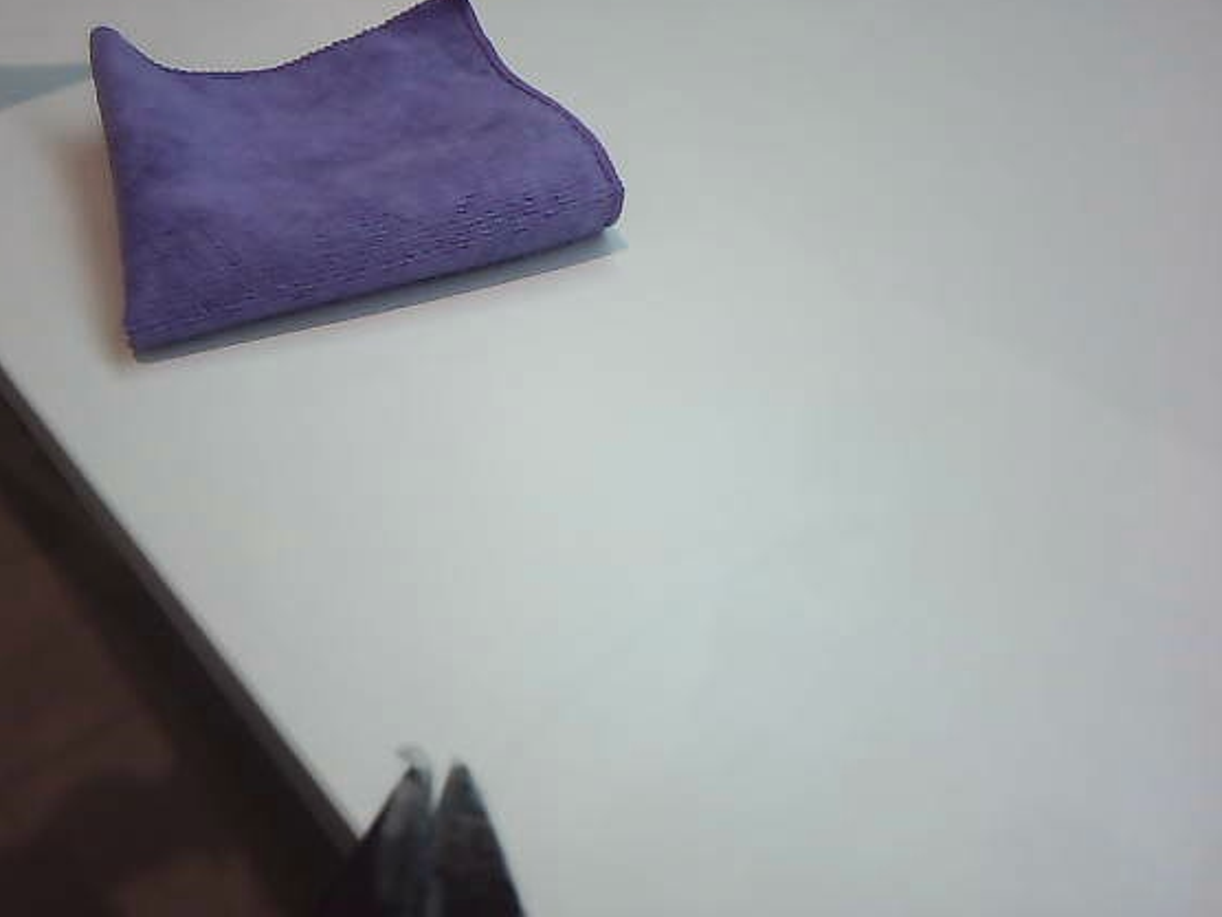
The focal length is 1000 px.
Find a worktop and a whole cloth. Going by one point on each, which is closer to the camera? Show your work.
Worktop: at (807, 414), depth ≈ 26.7 cm
Whole cloth: at (348, 161), depth ≈ 33.1 cm
Comparison: 26.7 < 33.1
Answer: worktop
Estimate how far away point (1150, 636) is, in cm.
21.8
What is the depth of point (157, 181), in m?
0.298
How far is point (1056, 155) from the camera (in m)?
0.373
